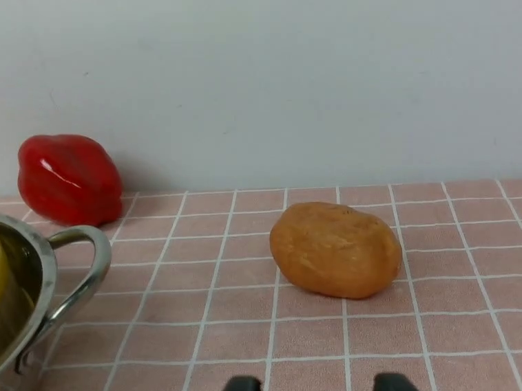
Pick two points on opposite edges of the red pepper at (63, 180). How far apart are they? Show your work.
Physical span ~ 8.6 cm
Opposite edges: (18, 180), (120, 180)
Span in pixels = 120 - 18 = 102 px
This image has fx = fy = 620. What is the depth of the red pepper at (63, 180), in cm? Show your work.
Distance = focal length * physical span / span in pixels = 620 * 8.6 / 102 = 52.3 cm
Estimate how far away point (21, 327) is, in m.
0.342
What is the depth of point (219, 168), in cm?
59.7
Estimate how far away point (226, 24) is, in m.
0.519
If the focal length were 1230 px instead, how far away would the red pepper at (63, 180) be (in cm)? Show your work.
Distance = focal length * physical span / span in pixels = 1230 * 8.6 / 102 = 103.7 cm
